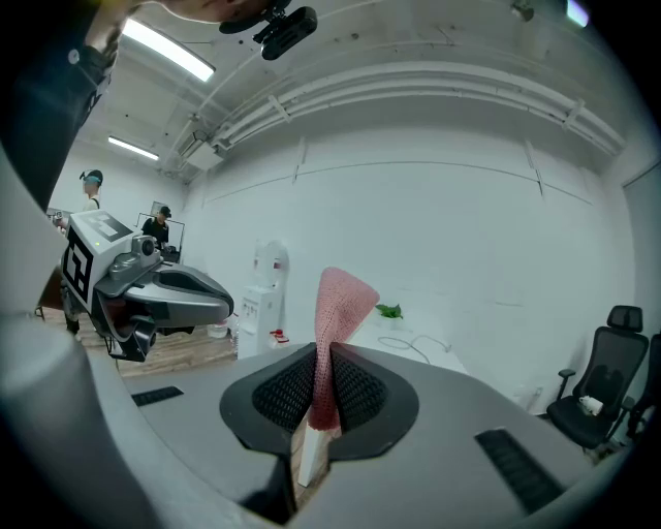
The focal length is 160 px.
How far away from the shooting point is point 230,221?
2199 millimetres

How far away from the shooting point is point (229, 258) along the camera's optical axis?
2099 mm

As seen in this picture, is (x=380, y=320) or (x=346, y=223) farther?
(x=346, y=223)

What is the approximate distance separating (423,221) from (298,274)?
125.4cm

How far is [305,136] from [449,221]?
6.806 feet

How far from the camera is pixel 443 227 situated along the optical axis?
1.090 metres

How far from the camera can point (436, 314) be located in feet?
3.451

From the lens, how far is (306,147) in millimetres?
1756

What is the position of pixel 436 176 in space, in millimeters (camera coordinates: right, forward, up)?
(958, 1132, 810)

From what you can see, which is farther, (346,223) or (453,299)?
(346,223)

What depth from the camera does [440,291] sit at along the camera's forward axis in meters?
1.060

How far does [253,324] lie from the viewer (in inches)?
54.28

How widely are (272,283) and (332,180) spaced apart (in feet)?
4.105

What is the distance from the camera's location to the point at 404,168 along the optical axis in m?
1.252

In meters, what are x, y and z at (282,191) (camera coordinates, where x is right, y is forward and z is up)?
(-0.587, 1.804, 0.932)

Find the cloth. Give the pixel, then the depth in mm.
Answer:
[338,316], 112 mm

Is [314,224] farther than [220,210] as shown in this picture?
No

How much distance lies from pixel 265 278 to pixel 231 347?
114.0cm
